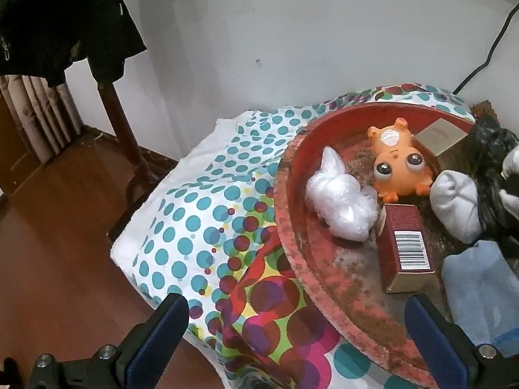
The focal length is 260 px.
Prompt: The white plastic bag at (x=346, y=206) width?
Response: 1.6 in

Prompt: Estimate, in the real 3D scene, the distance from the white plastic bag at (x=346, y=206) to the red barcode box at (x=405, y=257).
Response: 2.3 in

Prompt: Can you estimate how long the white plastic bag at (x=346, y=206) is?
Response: 2.4 in

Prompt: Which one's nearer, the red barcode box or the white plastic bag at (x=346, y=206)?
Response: The red barcode box

